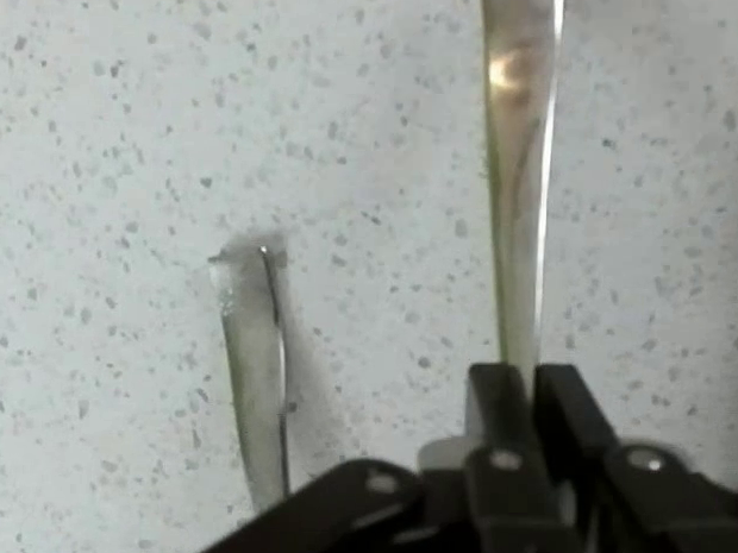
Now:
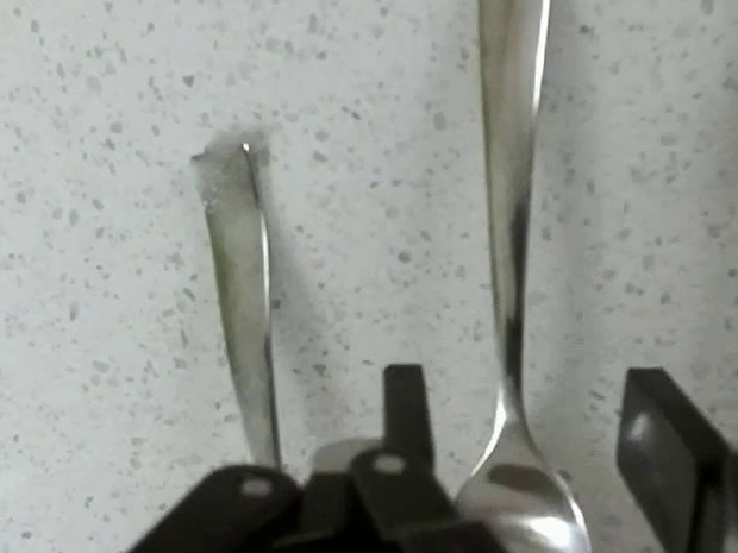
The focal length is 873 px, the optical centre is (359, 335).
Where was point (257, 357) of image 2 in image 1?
[273, 459]
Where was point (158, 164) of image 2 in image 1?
[174, 264]
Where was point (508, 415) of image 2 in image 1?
hidden
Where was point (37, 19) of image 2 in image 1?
[54, 119]
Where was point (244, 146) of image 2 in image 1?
[262, 249]
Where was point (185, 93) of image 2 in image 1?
[202, 194]
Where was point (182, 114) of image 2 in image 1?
[199, 215]
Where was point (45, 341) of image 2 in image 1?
[53, 439]
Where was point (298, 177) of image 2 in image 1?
[316, 280]
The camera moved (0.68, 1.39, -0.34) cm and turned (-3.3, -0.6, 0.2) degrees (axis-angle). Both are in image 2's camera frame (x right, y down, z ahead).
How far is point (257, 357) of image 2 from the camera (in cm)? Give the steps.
Match in image 1: (273, 459)
Lens distortion: small
With the camera's turn undone = (273, 459) rotated by (3.3, 0.6, -0.2) degrees = (283, 408)
Shift in y = 408 - 357 = 51 px
Pixels from centre = 408 - 335 = 73 px
Depth = (focal length * move down - pixels from centre * move ahead) / shift = (873 * 1.39 - 73 * (-0.34)) / 51 = (1213.47 - (-24.82)) / 51 = 1238.29 / 51 = 24.3 cm
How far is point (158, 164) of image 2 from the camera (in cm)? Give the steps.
Match in image 1: (174, 264)
Lens distortion: small
With the camera's turn undone = (174, 264) rotated by (3.3, 0.6, -0.2) degrees = (182, 214)
Shift in y = 214 - 164 = 50 px
Pixels from centre = 214 - 335 = -121 px
Depth = (focal length * move down - pixels from centre * move ahead) / shift = (873 * 1.39 - (-121) * (-0.34)) / 50 = (1213.47 - 41.14) / 50 = 1172.33 / 50 = 23.4 cm
